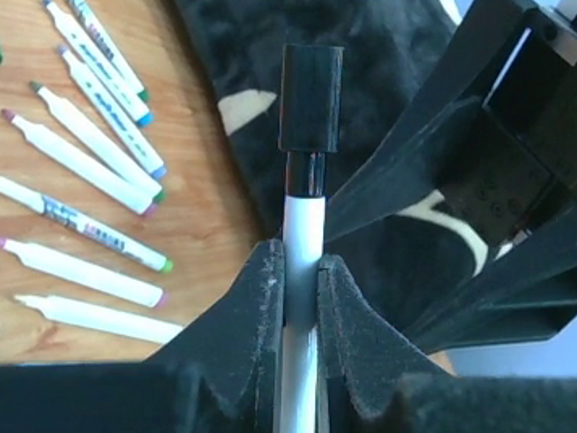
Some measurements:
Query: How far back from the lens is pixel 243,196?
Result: 54.1 cm
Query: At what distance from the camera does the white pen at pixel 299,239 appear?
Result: 14.0 cm
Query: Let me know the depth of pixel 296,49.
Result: 13.1 cm
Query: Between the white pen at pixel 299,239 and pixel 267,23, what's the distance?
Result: 41.4 cm
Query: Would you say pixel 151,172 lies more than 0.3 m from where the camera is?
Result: yes
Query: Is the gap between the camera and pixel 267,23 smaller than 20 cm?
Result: no
